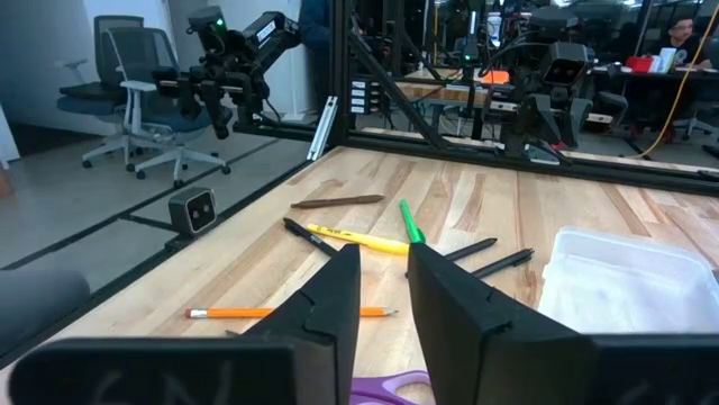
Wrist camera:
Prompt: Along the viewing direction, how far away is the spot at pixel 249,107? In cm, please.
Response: roughly 85.1 centimetres

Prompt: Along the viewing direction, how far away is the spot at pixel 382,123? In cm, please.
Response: roughly 91.3 centimetres

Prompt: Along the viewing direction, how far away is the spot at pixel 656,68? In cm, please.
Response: roughly 322.3 centimetres

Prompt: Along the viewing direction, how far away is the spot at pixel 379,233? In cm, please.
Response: roughly 46.1 centimetres

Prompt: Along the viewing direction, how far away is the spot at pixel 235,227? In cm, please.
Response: roughly 46.6 centimetres

